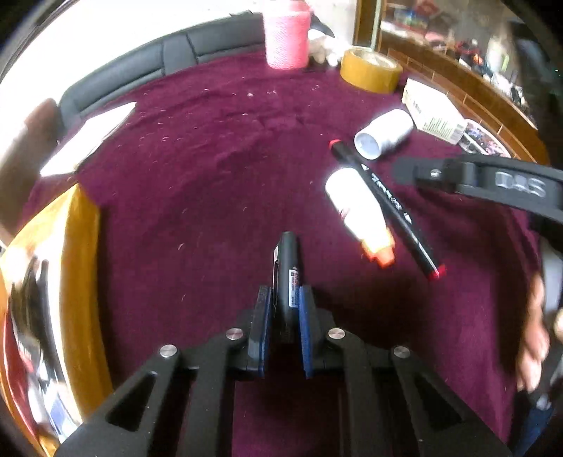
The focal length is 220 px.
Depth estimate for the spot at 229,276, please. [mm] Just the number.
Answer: 129
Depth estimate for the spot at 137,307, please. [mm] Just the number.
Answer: 117
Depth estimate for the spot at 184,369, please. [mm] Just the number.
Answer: 61
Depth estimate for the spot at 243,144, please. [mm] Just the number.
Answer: 189
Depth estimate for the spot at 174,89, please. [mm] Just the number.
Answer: 284
